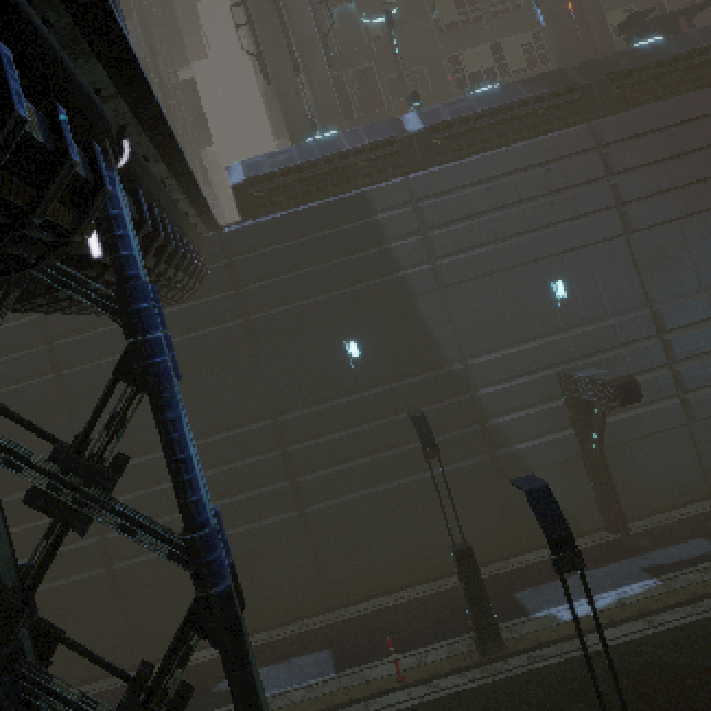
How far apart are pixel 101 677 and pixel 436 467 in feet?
38.9

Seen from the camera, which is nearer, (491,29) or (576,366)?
(576,366)

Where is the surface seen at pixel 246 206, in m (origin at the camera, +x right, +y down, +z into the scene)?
(-3.53, -4.77, 21.46)

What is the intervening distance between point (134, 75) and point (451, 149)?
16087 millimetres

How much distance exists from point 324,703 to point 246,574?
5394 mm

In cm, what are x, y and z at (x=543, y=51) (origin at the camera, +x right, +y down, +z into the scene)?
(880, -1468, 3351)

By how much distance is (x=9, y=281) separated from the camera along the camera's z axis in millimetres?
7793

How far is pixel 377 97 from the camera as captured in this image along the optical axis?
31130 millimetres

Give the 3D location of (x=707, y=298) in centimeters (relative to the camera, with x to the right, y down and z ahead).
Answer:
(1050, -192, 2296)

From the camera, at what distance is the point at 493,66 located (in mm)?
33260

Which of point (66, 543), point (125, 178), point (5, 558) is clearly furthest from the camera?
point (66, 543)

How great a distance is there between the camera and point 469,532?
888 inches

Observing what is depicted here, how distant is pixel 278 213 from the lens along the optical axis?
2118 centimetres

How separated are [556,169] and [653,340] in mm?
5955

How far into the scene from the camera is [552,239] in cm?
2225

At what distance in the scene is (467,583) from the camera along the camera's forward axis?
57.2 feet

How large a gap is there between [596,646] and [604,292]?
10381 mm

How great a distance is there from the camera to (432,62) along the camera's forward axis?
3273cm

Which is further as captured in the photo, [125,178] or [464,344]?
[464,344]

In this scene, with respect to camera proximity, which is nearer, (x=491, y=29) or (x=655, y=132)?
(x=655, y=132)

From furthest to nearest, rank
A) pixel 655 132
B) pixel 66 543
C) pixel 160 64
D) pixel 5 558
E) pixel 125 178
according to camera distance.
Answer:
pixel 160 64
pixel 655 132
pixel 66 543
pixel 125 178
pixel 5 558

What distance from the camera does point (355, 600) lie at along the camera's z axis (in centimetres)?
2237

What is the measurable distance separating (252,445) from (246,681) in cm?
1311
